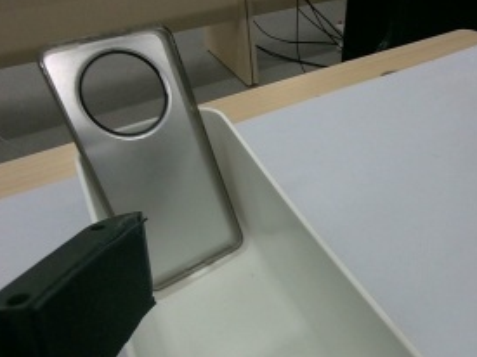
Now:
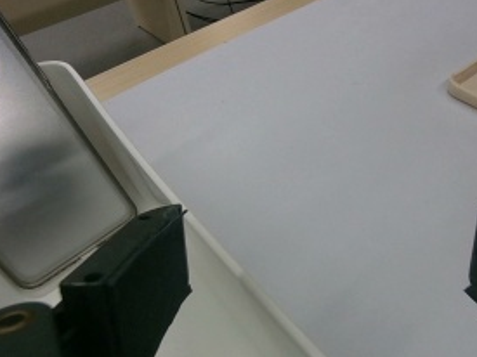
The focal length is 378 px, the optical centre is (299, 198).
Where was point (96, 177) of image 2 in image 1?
[217, 205]
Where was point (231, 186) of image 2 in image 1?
[321, 231]
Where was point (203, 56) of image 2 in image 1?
[298, 105]
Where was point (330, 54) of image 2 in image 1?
[413, 124]
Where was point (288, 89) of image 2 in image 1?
[374, 150]
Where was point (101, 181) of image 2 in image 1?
[220, 209]
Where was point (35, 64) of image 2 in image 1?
[196, 108]
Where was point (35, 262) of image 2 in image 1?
[156, 268]
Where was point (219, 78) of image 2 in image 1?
[312, 129]
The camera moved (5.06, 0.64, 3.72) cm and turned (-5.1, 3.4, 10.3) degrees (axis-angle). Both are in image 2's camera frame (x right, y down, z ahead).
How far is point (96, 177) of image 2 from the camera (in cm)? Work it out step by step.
Same point in image 1: (217, 205)
Lens distortion: small
Corrected for the turn = (217, 205) rotated by (5.1, -3.4, -10.3) degrees = (193, 188)
Shift in x = 193 − 96 = 97 px
Pixels from centre = 193 − 299 = -106 px
Depth = (focal length × move right − pixels from centre × move ahead) / shift = (378 × 5.06 − (-106) × 3.72) / 97 = (1912.68 − (-394.32)) / 97 = 2307 / 97 = 23.8 cm
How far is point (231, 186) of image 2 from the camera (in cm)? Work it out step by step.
Same point in image 1: (321, 231)
Lens distortion: small
Corrected for the turn = (321, 231) rotated by (5.1, -3.4, -10.3) degrees = (301, 195)
Shift in x = 301 − 231 = 70 px
Pixels from centre = 301 − 299 = 2 px
Depth = (focal length × move right − pixels from centre × move ahead) / shift = (378 × 5.06 − 2 × 3.72) / 70 = (1912.68 − 7.44) / 70 = 1905.24 / 70 = 27.2 cm
